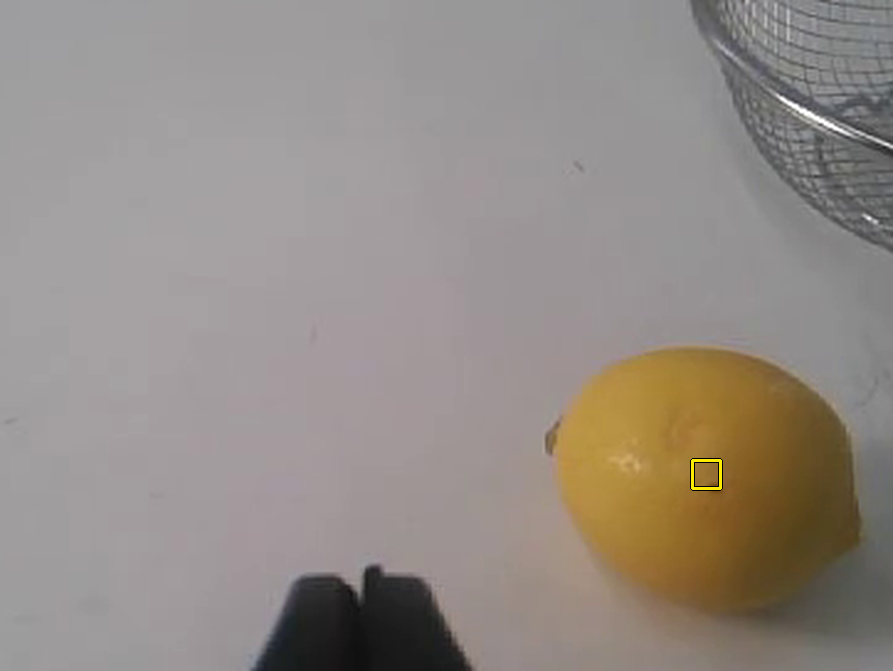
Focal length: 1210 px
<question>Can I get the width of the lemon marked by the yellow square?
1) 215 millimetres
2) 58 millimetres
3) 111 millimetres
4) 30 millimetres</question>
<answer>2</answer>
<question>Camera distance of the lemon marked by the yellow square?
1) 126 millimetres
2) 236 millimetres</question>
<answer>2</answer>
